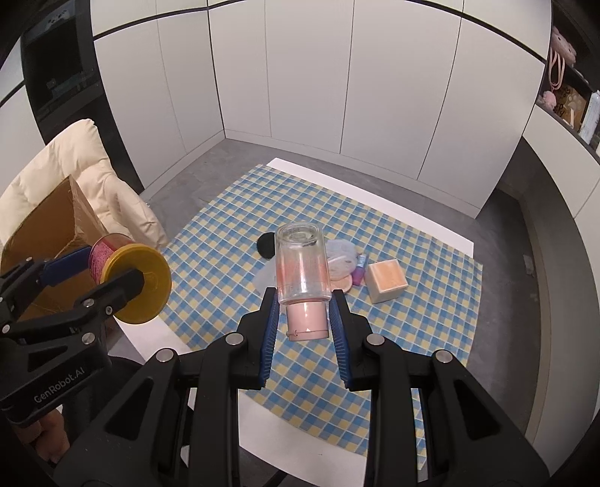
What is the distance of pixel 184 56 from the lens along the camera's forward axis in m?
0.899

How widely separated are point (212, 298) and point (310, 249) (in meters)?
0.289

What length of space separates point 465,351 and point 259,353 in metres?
0.388

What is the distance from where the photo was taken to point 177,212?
1.109 meters

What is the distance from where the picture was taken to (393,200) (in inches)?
46.07

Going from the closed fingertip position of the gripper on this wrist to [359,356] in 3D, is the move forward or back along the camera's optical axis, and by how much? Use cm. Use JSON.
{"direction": "back", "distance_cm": 5.9}

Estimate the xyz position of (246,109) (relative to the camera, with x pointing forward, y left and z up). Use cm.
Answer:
(131.6, 36.1, 83.0)

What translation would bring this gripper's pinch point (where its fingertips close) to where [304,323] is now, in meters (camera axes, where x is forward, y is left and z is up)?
(-0.024, 0.000, -0.005)

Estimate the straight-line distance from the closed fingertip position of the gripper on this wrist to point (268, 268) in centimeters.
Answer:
22.9

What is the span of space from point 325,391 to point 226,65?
1615 millimetres

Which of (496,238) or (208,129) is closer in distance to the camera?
(496,238)

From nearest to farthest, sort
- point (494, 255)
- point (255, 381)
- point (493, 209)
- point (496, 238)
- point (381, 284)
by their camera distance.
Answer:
1. point (255, 381)
2. point (381, 284)
3. point (494, 255)
4. point (496, 238)
5. point (493, 209)

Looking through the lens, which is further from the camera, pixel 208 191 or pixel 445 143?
pixel 208 191

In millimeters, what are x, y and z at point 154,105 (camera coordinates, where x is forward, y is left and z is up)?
(923, 807, 717)

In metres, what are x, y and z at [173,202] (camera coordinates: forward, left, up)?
(1.157, 0.728, 0.191)

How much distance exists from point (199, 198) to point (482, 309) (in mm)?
1545

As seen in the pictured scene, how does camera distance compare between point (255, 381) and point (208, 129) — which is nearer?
point (255, 381)

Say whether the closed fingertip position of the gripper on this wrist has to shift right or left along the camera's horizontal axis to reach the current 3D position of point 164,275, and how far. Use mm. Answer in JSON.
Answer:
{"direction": "left", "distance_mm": 101}

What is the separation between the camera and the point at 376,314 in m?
0.334

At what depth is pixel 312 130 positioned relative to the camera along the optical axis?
124.1 cm

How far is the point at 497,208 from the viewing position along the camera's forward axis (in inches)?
46.08

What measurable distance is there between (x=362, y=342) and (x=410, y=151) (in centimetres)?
121.6

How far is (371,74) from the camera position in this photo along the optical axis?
2.770ft

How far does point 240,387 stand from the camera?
64 millimetres

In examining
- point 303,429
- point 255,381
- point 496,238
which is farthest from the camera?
point 496,238

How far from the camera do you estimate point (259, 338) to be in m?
0.078

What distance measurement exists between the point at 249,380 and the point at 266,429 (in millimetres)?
271
